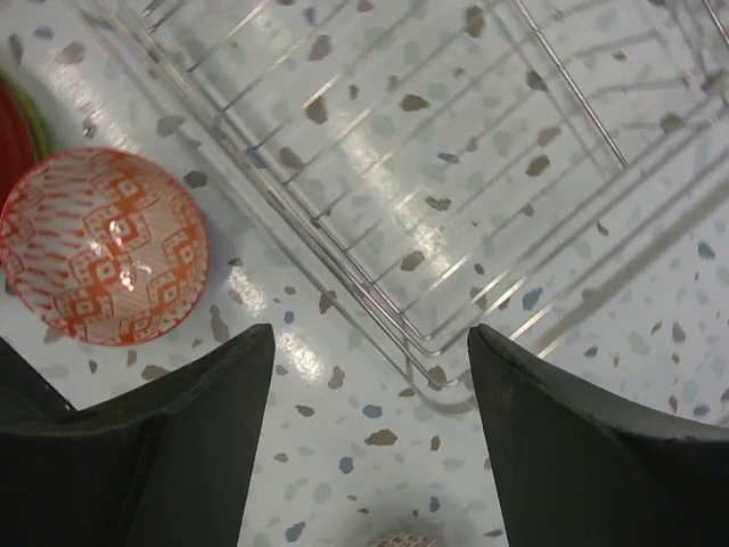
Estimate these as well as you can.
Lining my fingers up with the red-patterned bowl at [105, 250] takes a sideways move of 18 cm left.
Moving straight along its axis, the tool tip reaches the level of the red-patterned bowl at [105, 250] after 13 cm.
